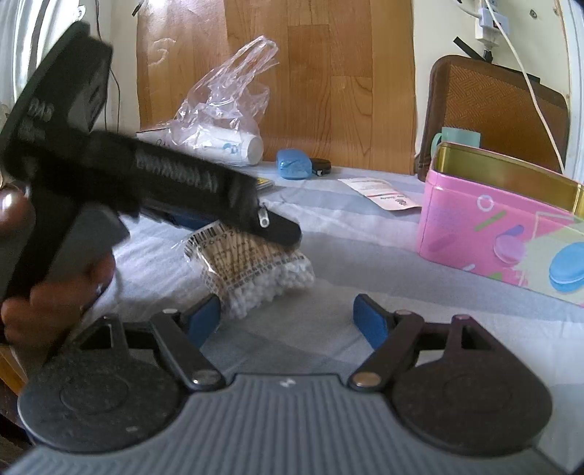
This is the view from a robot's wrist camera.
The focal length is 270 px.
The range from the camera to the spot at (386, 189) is 31.7 centimeters.
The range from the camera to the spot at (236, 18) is 47.0 centimeters.
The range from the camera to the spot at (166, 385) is 5.0 centimeters.
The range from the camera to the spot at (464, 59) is 36.3 centimeters.
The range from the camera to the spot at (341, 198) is 32.2 centimeters.
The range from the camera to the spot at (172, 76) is 60.6 centimeters.
